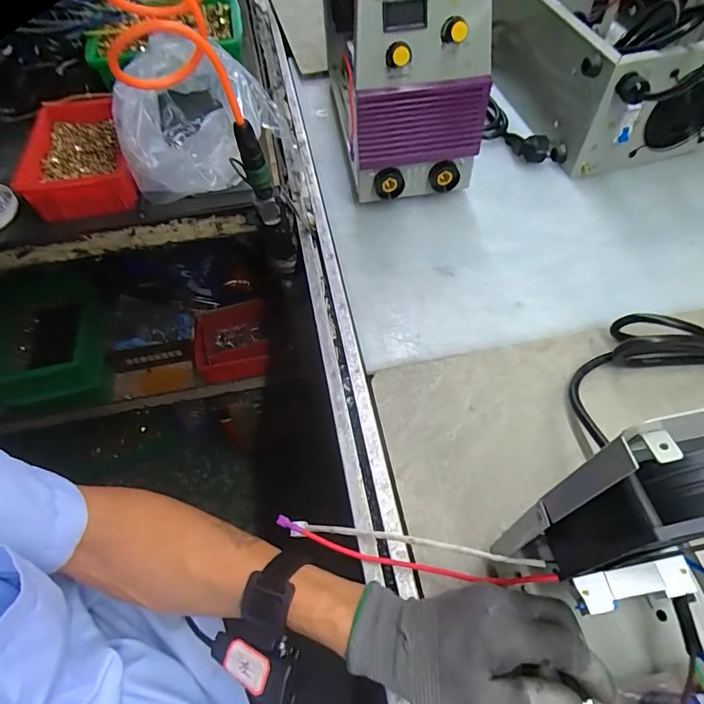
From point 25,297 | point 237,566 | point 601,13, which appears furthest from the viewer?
point 25,297

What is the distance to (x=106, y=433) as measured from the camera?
1264mm

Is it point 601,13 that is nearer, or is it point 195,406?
point 601,13

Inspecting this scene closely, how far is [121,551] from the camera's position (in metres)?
0.349

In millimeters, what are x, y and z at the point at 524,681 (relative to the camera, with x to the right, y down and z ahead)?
(108, 206, 288)

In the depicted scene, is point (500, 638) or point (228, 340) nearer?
point (500, 638)

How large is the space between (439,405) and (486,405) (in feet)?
0.152

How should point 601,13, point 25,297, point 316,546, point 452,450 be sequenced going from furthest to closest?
point 25,297 → point 601,13 → point 452,450 → point 316,546

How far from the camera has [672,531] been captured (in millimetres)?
194

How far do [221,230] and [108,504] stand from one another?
391 millimetres

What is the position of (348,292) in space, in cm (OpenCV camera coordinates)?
(-0.4, -7.1, 55.3)

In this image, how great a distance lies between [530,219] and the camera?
2.039 feet

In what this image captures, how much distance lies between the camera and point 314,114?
0.767m

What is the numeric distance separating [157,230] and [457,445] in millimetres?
463

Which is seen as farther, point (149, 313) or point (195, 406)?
point (195, 406)

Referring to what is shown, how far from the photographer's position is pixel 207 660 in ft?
1.392

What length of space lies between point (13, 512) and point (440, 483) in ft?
1.071

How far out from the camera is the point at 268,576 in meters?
0.339

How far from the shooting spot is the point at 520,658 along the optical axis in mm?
280

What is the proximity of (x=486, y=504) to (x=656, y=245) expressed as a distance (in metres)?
0.410

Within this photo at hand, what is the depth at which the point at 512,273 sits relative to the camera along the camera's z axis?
1.862ft

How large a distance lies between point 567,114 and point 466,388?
0.444 meters

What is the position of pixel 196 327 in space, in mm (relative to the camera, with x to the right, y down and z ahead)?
(-314, -49, 931)
